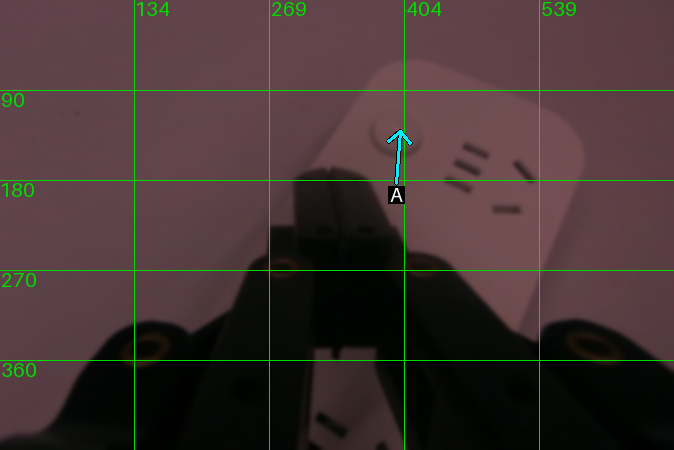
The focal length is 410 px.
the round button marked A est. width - 15 millimeters.
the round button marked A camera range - 123 millimeters.
